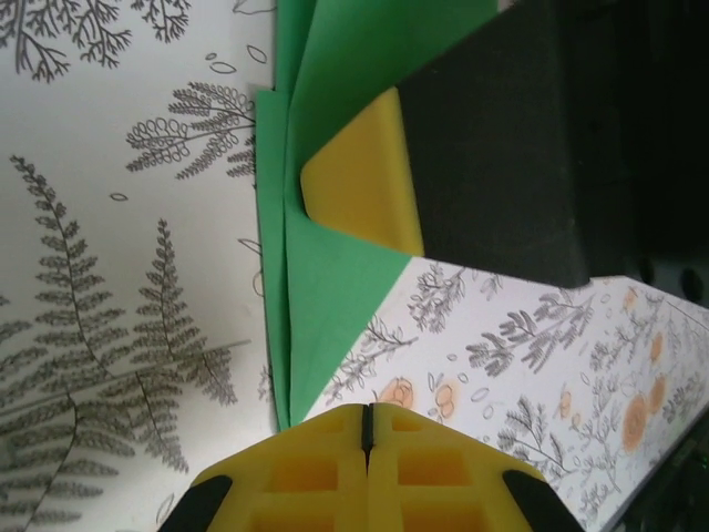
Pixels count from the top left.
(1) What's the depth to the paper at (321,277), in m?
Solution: 0.123 metres
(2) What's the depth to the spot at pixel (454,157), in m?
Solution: 0.085 metres
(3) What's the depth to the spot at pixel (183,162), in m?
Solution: 0.100 metres
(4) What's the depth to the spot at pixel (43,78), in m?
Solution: 0.083 metres
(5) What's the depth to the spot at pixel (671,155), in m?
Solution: 0.083 metres
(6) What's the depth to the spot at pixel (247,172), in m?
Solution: 0.110 metres
